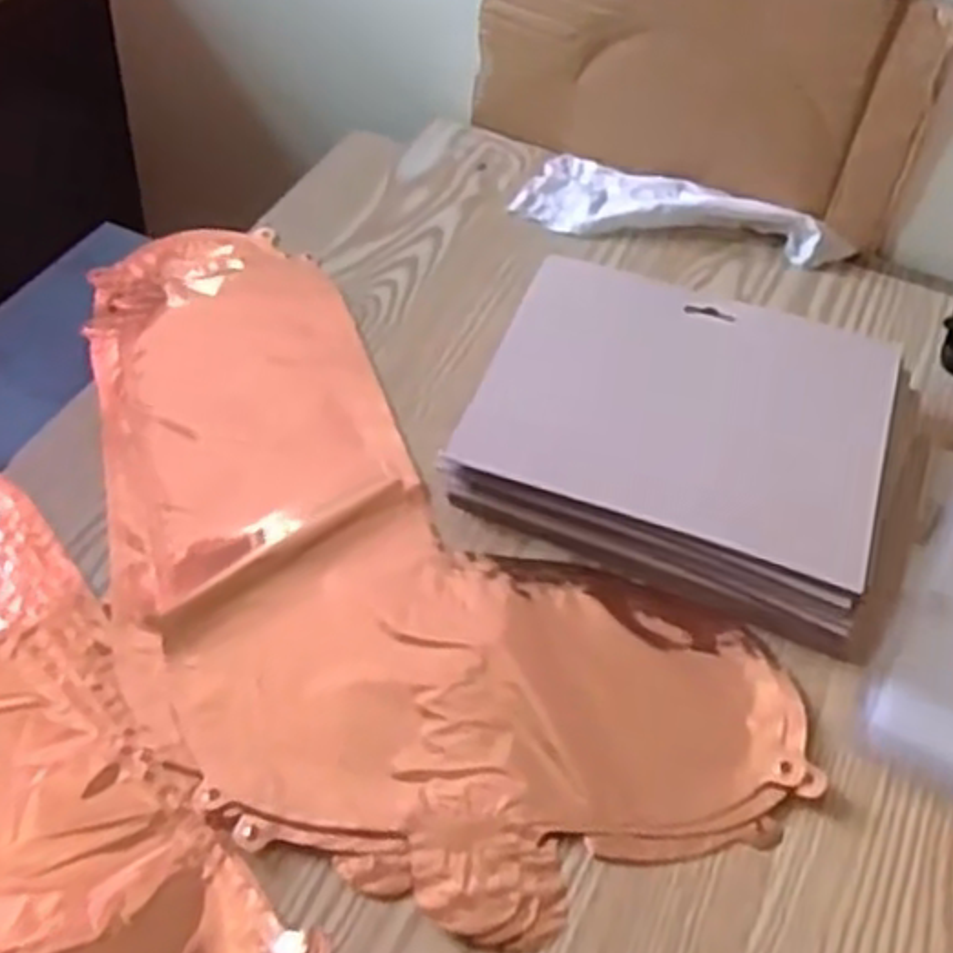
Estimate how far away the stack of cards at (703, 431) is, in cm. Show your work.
Edge pixels: (475, 395), (884, 513)
True span ≈ 21.4 cm
Apparent span = √((884 - 475)² + (513 - 395)²) = 426 px
Focal length ≈ 1180 px
Distance from the camera = focal length × true span / apparent span = 1180 × 21.4 / 426 = 59.3 cm
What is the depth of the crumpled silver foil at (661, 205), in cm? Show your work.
Edge pixels: (523, 187), (854, 253)
True span ≈ 21.2 cm
Apparent span = √((854 - 523)² + (253 - 187)²) = 338 px
Distance from the camera = focal length × true span / apparent span = 1180 × 21.2 / 338 = 74.0 cm
